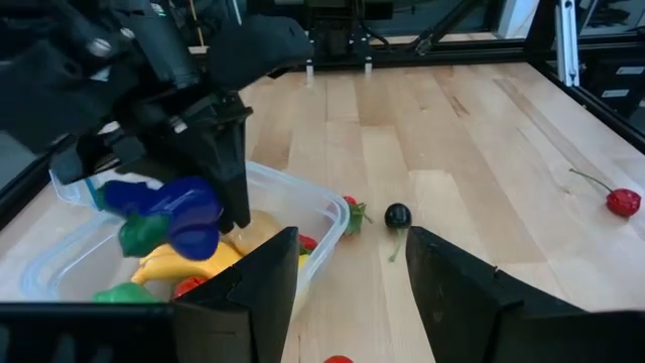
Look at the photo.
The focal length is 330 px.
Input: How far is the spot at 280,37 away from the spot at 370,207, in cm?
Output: around 21.3 centimeters
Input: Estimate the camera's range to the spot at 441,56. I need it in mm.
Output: around 597 millimeters
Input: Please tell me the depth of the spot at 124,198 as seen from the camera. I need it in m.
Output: around 0.178 meters
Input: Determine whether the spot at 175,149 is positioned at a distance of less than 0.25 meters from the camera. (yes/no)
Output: yes
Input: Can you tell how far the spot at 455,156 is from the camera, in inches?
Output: around 15.4 inches
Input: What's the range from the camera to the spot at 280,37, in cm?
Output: around 15.4 centimeters
